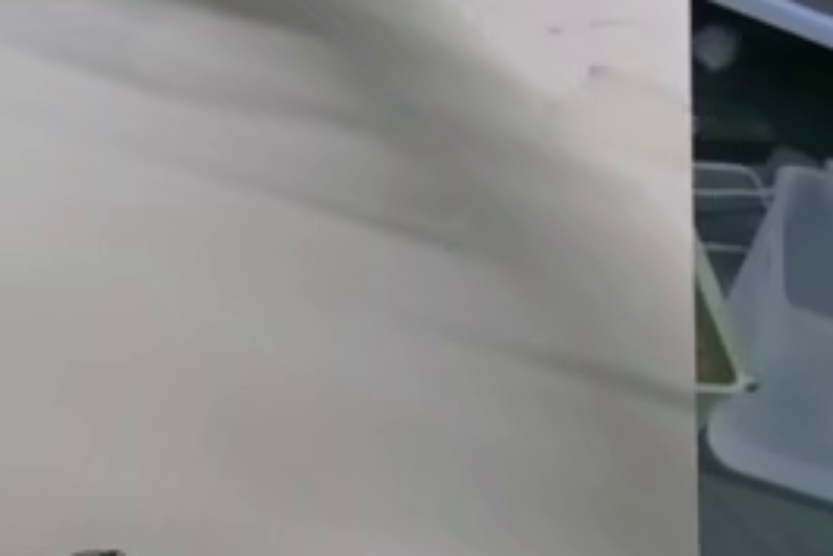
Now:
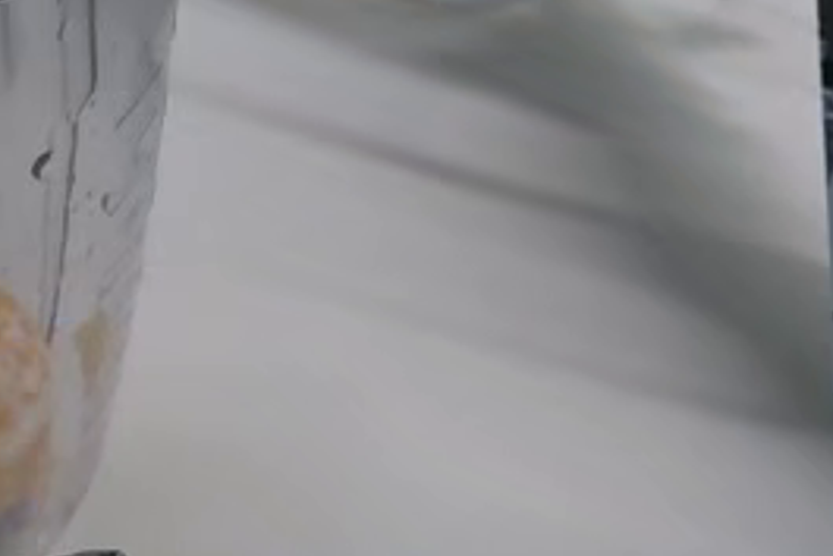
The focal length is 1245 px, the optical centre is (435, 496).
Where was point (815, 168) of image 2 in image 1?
[686, 243]
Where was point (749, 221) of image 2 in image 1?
[616, 297]
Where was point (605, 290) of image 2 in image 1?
[464, 366]
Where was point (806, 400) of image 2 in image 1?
[667, 476]
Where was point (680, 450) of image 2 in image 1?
[535, 529]
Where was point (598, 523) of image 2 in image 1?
out of view
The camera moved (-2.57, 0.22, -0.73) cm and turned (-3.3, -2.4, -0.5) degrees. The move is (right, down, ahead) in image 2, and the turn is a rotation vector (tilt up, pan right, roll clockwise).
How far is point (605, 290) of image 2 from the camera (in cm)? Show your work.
Same point in image 1: (464, 366)
Lens distortion: small
Corrected for the turn = (464, 366) rotated by (3.3, 2.4, 0.5) degrees = (518, 293)
Shift in x = 518 - 605 = -87 px
Pixels from centre = 518 - 435 = 83 px
Depth = (focal length × move right - pixels from centre × move ahead) / shift = (1245 × (-2.57) - 83 × (-0.73)) / (-87) = (-3199.65 - (-60.59)) / (-87) = -3139.06 / (-87) = 36.1 cm
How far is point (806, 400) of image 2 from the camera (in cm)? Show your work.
Same point in image 1: (667, 476)
Lens distortion: small
Corrected for the turn = (667, 476) rotated by (3.3, 2.4, 0.5) degrees = (723, 406)
Shift in x = 723 - 806 = -83 px
Pixels from centre = 723 - 435 = 288 px
Depth = (focal length × move right - pixels from centre × move ahead) / shift = (1245 × (-2.57) - 288 × (-0.73)) / (-83) = (-3199.65 - (-210.24)) / (-83) = -2989.41 / (-83) = 36.0 cm
